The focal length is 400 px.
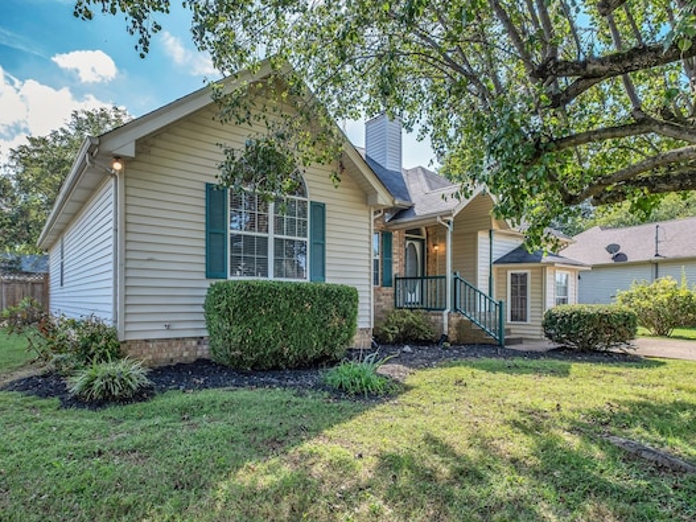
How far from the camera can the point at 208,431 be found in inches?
144

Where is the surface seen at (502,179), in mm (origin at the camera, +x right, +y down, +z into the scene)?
(1516, -807, 4031)

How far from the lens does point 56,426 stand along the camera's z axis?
12.4ft

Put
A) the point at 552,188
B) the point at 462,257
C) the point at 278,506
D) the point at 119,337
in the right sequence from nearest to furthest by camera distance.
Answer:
1. the point at 278,506
2. the point at 552,188
3. the point at 119,337
4. the point at 462,257

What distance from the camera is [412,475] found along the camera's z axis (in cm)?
301

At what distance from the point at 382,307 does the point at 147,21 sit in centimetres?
848

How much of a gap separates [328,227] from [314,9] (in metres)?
4.08

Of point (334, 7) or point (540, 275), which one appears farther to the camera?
point (540, 275)

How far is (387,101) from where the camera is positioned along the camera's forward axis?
6493 millimetres

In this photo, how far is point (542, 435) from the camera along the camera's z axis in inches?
154

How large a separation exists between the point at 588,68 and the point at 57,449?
230 inches

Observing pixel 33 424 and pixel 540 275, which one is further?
pixel 540 275

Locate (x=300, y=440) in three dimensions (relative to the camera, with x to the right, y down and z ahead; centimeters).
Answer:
(-43, 160, 356)

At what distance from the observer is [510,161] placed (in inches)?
154

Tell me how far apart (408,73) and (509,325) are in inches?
370

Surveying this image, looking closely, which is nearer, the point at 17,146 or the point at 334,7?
the point at 334,7

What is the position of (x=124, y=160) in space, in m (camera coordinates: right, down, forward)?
(-3.58, -1.61, 6.27)

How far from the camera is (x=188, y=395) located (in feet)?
16.1

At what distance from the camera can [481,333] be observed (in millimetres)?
11353

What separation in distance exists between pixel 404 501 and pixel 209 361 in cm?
510

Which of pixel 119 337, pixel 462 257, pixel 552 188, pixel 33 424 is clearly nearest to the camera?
pixel 33 424

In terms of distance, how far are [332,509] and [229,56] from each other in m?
5.70

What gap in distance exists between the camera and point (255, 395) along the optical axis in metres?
4.94
